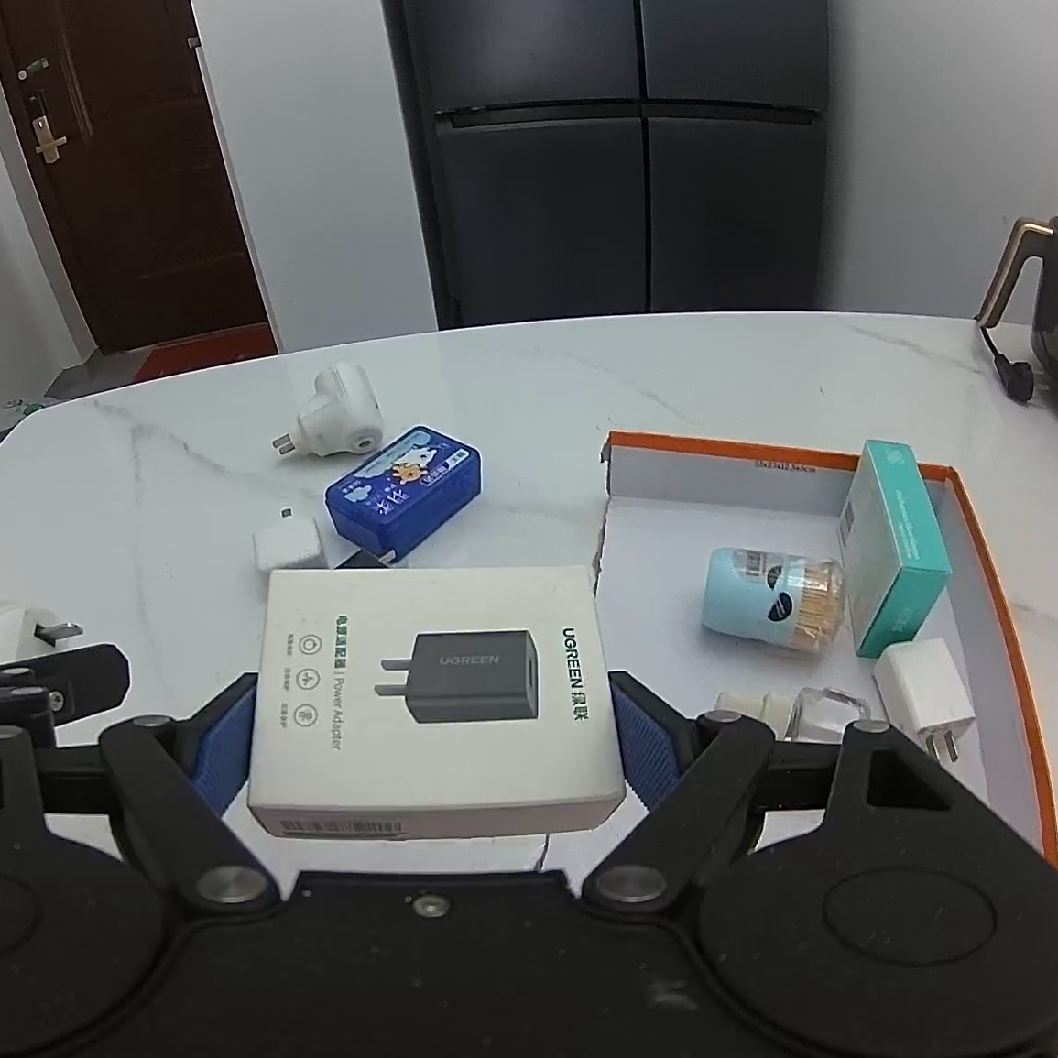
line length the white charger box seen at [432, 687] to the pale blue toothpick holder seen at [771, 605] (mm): 240
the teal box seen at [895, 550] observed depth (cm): 27
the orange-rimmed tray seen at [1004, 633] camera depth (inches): 10
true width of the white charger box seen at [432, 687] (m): 0.07
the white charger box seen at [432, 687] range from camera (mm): 126
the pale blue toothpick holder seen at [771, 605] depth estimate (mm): 300
